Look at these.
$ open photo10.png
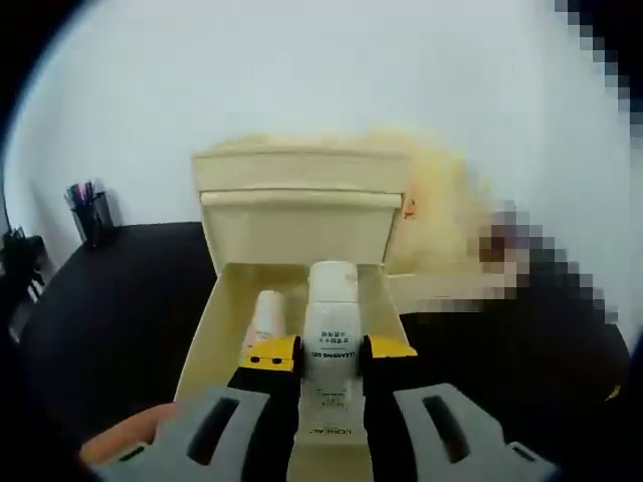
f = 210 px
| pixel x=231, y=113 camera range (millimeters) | 254 |
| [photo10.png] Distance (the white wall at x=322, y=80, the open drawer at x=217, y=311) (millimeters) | 312 |
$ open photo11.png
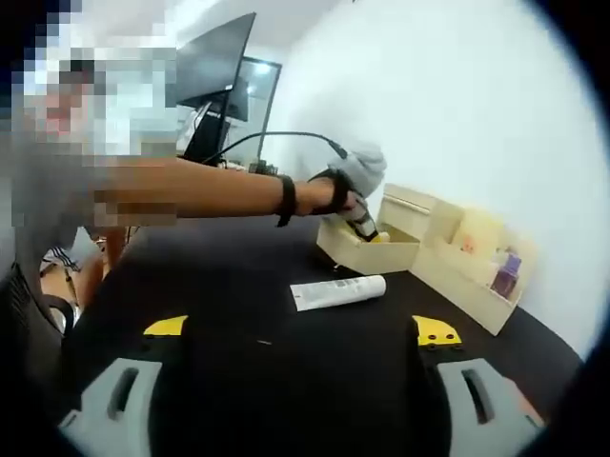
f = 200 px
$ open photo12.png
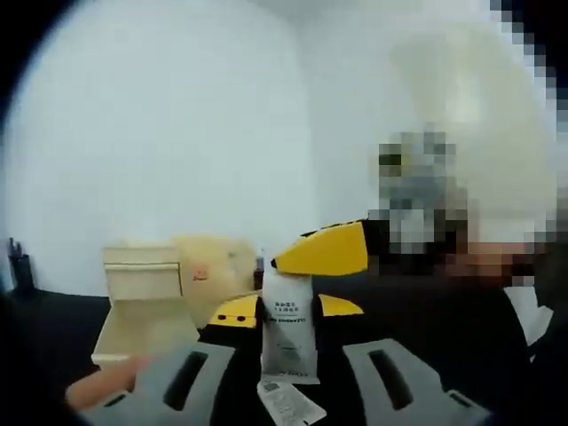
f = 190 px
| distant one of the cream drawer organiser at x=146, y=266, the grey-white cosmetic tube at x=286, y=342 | cream drawer organiser |
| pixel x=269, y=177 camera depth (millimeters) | 658 |
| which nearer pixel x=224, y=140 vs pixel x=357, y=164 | pixel x=224, y=140 |
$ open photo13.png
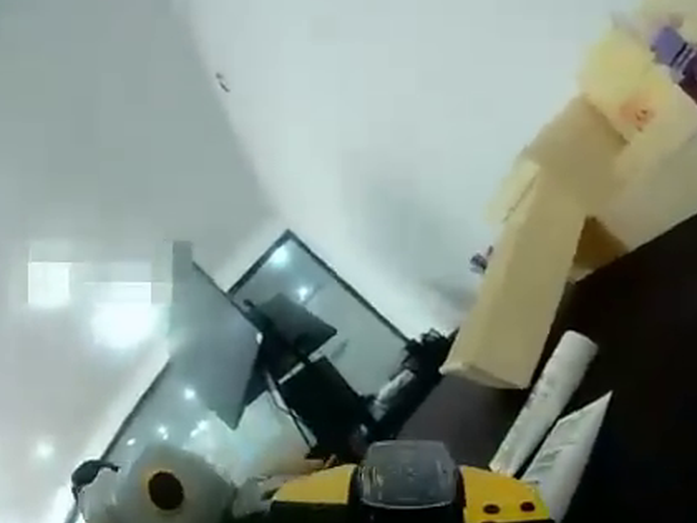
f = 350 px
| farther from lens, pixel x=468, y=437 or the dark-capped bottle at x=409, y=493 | pixel x=468, y=437 |
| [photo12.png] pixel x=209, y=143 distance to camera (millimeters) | 510 |
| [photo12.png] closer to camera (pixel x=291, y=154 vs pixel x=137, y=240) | pixel x=137, y=240 |
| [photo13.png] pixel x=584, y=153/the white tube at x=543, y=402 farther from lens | pixel x=584, y=153 |
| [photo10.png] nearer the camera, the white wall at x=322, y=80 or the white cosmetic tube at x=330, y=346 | white cosmetic tube |
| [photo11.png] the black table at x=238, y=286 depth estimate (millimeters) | 214 |
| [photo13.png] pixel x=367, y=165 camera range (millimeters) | 1108 |
